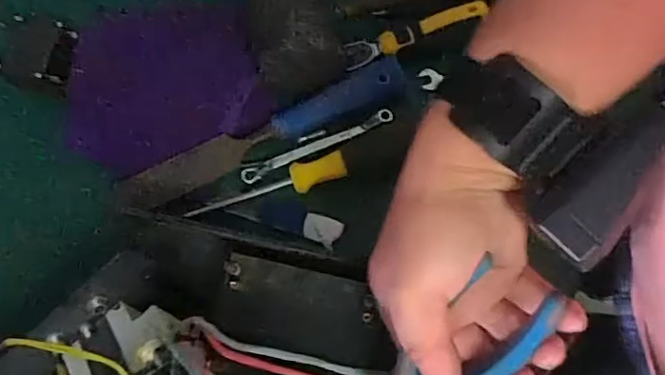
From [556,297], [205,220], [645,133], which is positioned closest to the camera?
[645,133]

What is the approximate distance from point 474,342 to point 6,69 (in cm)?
40.3

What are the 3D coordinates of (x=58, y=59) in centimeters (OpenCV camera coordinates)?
(-21.3, -10.0, 43.1)

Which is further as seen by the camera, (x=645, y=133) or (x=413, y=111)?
(x=413, y=111)

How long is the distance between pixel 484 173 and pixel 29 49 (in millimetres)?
376

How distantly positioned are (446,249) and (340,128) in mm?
209

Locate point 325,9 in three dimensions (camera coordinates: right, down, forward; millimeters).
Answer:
(-5, -143, 445)

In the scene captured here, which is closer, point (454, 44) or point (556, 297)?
point (556, 297)

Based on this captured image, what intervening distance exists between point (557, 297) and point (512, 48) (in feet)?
0.39

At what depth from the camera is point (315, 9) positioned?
0.45m

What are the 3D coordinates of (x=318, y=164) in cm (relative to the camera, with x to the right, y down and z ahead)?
(-1.0, -1.7, 40.2)

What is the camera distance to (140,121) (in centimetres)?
42.5

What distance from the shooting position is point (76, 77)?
43.1 cm

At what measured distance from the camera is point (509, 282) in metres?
0.28

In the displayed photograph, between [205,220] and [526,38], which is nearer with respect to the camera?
[526,38]

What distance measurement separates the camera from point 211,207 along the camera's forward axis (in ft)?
1.35

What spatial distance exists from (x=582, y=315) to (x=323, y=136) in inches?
9.04

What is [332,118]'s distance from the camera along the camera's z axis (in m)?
0.42

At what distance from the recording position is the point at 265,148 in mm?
420

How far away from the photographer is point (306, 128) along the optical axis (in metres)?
0.42

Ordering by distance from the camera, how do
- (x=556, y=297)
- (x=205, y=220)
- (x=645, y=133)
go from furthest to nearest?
1. (x=205, y=220)
2. (x=556, y=297)
3. (x=645, y=133)

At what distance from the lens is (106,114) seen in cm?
42.7

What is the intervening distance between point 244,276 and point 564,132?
205 mm
